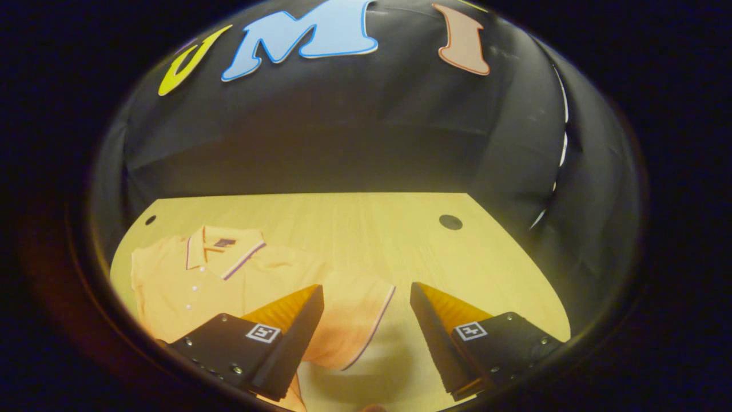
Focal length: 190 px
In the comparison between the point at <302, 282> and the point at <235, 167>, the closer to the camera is the point at <302, 282>.
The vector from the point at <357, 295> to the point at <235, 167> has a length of 41.8cm.
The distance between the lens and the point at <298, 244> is 28.4cm.
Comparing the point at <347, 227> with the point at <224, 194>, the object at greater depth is the point at <224, 194>.
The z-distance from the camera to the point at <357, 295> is 20.9cm.
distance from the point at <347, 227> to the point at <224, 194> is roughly 37.8cm
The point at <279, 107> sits 28.4cm from the camera.
